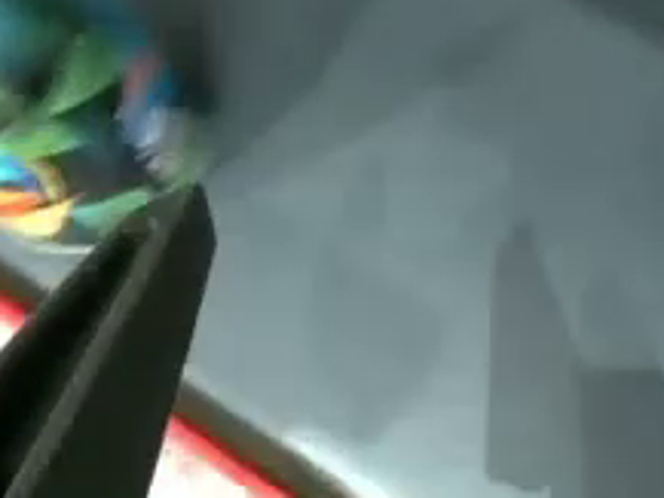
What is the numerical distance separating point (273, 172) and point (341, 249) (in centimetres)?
3.1

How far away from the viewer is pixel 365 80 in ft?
0.949

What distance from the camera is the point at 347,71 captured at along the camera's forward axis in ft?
0.957

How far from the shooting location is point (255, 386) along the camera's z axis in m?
0.269

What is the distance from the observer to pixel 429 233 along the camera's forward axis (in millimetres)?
270

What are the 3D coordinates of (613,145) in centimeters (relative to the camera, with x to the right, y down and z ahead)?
(7.6, -2.8, 26.3)

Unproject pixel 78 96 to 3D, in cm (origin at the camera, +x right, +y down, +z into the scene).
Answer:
(-5.9, -3.7, 25.5)

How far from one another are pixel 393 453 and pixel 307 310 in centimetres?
4.5

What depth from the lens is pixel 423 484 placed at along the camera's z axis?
0.250 meters

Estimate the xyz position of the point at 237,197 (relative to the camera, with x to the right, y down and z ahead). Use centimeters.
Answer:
(-2.5, -1.4, 28.8)

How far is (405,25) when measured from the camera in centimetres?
29.2

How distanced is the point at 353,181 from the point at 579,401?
0.087 meters

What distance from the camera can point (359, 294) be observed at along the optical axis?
0.884 ft

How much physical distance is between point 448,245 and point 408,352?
3.1 centimetres

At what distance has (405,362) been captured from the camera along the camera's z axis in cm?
26.0

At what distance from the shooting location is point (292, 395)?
26.6 centimetres
